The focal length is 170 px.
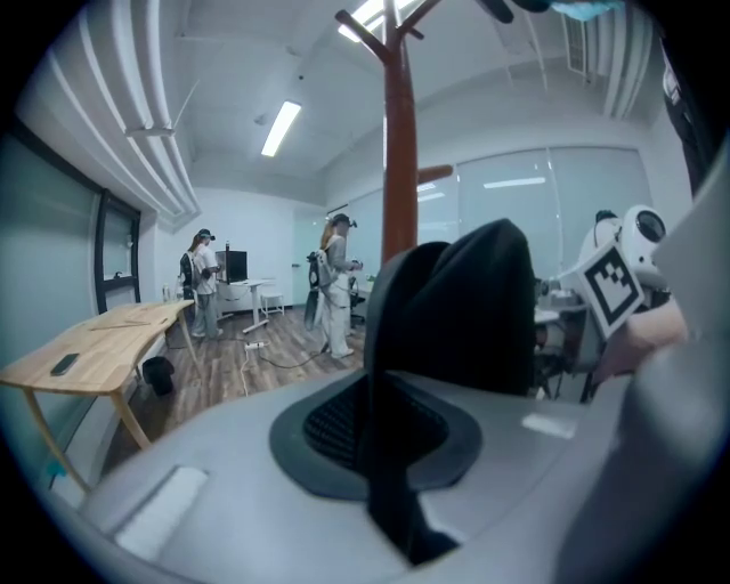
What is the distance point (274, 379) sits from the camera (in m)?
1.47

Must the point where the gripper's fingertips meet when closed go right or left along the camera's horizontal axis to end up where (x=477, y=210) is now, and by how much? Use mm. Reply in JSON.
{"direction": "right", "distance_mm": 1336}

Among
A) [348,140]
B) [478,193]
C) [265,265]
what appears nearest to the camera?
[478,193]

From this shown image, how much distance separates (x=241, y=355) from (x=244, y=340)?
45.8 centimetres

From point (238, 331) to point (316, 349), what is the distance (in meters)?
1.46

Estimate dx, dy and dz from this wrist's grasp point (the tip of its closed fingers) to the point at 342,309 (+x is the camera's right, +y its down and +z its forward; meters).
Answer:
(-0.271, 0.187, 1.775)

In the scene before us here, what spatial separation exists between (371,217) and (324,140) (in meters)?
1.84

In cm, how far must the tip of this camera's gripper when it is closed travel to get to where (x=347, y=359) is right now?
203.9

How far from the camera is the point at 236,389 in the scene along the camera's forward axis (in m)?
1.21

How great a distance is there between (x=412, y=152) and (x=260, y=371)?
2.10m

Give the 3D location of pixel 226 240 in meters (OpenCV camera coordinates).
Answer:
(-2.798, -0.960, 2.819)

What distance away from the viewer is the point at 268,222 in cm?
334.0

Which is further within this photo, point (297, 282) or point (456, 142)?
point (297, 282)

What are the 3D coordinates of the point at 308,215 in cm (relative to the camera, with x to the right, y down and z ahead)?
(-142.0, -179.5, 391.9)

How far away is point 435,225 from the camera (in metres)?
2.20

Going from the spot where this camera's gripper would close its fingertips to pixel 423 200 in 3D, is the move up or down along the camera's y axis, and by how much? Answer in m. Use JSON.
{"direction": "up", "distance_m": 1.341}

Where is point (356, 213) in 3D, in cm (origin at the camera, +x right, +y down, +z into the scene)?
(-20.7, -153.3, 338.2)

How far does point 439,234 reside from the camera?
216.2cm

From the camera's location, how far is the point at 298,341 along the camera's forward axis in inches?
92.47

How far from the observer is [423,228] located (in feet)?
7.66

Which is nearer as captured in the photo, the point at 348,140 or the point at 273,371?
the point at 273,371

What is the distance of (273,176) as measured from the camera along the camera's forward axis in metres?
3.22

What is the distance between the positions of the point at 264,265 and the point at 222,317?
1.38m

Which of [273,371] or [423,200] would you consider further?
[423,200]

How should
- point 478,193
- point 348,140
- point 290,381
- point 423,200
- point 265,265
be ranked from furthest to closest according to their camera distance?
point 265,265
point 348,140
point 423,200
point 478,193
point 290,381

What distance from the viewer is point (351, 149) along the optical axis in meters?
3.07

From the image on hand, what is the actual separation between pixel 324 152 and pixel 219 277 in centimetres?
323.9
